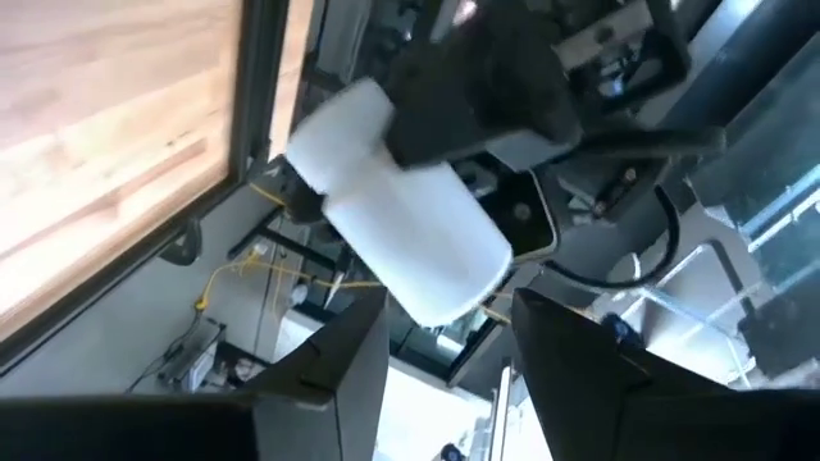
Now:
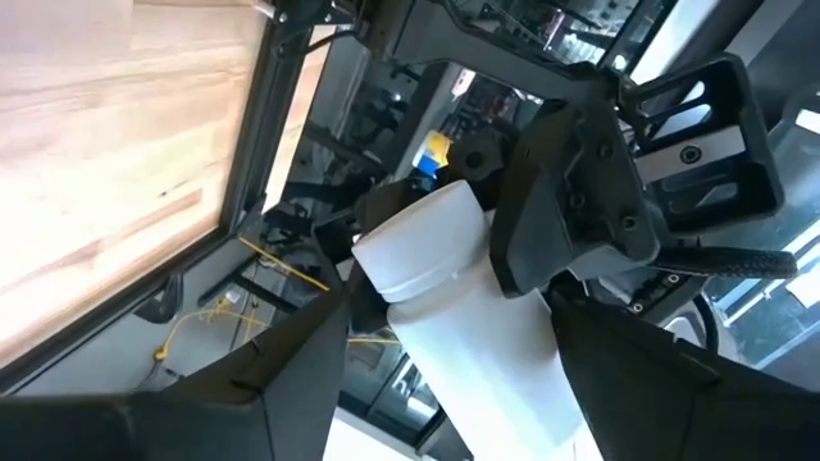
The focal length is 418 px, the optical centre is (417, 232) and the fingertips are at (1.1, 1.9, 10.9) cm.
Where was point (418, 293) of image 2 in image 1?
[338, 183]
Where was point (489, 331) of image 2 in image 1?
[404, 204]
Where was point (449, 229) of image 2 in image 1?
[355, 122]
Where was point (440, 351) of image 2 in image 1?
[365, 229]
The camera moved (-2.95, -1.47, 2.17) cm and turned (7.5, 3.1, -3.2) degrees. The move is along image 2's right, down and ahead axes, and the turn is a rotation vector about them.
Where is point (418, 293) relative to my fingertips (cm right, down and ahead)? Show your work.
In image 1: (338, 183)
Lens distortion: small
Without the rotation = (338, 183) rotated by (-7.5, -3.1, 3.2) degrees = (316, 233)
Shift in x = 316 − 418 = -102 px
Pixels from centre = 316 − 417 = -101 px
Depth = (focal length × move right − pixels from centre × move ahead) ÷ shift = (418 × (-2.95) − (-101) × 2.17) ÷ (-102) = (-1233.1 − (-219.17)) ÷ (-102) = -1013.93 ÷ (-102) = 9.9 cm
Right of the camera = (x − centre x) × depth ÷ focal length = (418 − 417) × 9.9 ÷ 418 = 0.0 cm
Down from the camera = (y − centre y) × depth ÷ focal length = (293 − 232) × 9.9 ÷ 418 = 1.4 cm
Offset = (right, down, depth) − fingertips = (0.0, 1.4, 9.9) − (1.1, 1.9, 10.9) = (-1.1, -0.5, -1.0) cm
Between the fingers? yes
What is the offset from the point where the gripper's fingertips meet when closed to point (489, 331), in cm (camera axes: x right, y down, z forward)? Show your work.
In image 1: (404, 204)
Lens distortion: small
Without the rotation = (404, 204) rotated by (-7.5, -3.1, 3.2) degrees = (381, 257)
Shift in x = 381 − 489 = -108 px
Pixels from centre = 381 − 417 = -36 px
Depth = (focal length × move right − pixels from centre × move ahead) ÷ shift = (418 × (-2.95) − (-36) × 2.17) ÷ (-108) = (-1233.1 − (-78.12)) ÷ (-108) = -1154.98 ÷ (-108) = 10.7 cm
Right of the camera = (x − centre x) × depth ÷ focal length = (489 − 417) × 10.7 ÷ 418 = 1.8 cm
Down from the camera = (y − centre y) × depth ÷ focal length = (331 − 232) × 10.7 ÷ 418 = 2.5 cm
Offset = (right, down, depth) − fingertips = (1.8, 2.5, 10.7) − (1.1, 1.9, 10.9) = (0.7, 0.6, -0.2) cm
Between the fingers? yes
